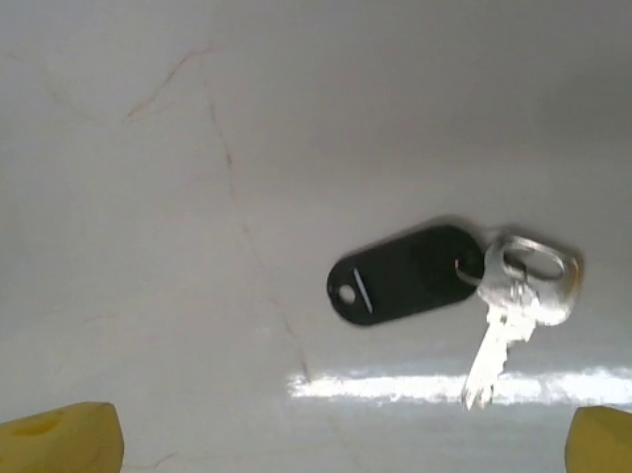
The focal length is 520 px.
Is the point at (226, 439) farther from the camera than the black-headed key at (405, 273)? Yes
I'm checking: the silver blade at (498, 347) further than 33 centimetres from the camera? No
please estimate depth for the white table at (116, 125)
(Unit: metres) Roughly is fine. That's 0.19 metres.
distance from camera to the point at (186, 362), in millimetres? Roughly 195 millimetres from the viewpoint.
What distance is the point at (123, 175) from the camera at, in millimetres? Depth: 189 millimetres.
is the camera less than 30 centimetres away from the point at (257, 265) Yes
